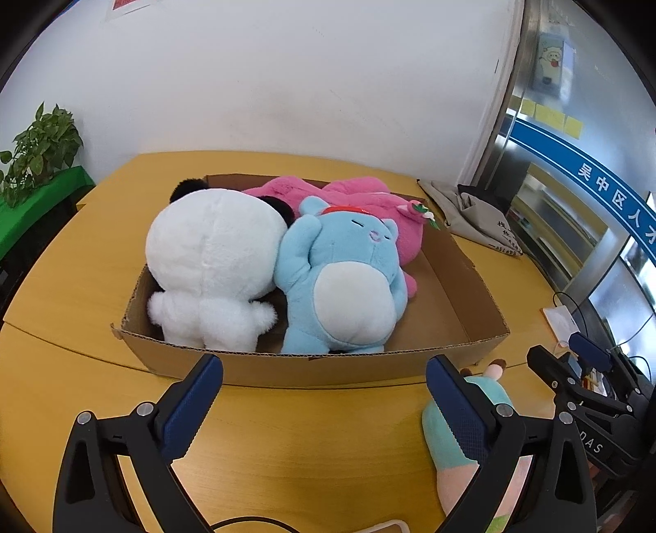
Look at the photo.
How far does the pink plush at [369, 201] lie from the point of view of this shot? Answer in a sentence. The distance from the camera to the pink plush at [369, 201] is 0.359 m.
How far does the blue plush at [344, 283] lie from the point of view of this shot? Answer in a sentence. The distance from the camera to the blue plush at [344, 283] is 0.238 m.
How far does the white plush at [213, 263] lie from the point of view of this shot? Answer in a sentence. The distance from the camera to the white plush at [213, 263] is 0.203 m.
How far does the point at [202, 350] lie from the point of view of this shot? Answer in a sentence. The distance from the camera to the point at [202, 350] is 0.175 m.
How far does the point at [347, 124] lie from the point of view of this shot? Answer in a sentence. The distance from the camera to the point at [347, 124] is 0.738 m.
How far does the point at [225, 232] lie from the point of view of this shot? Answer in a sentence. The distance from the camera to the point at [225, 232] is 0.208 m.
